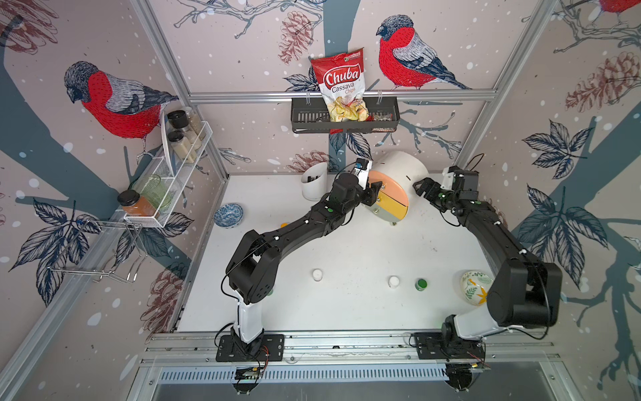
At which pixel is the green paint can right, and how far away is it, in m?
(421, 285), 0.839 m
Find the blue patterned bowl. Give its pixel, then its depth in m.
(228, 215), 1.048 m
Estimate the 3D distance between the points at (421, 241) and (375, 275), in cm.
25.3
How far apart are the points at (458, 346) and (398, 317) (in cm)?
18.1
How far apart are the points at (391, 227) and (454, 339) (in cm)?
46.0
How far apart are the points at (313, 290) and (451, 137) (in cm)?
93.2
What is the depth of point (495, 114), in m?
0.982
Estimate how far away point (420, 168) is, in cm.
91.7
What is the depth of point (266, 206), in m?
1.085
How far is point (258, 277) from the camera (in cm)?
47.9
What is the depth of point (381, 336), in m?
0.778
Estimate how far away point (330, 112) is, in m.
0.886
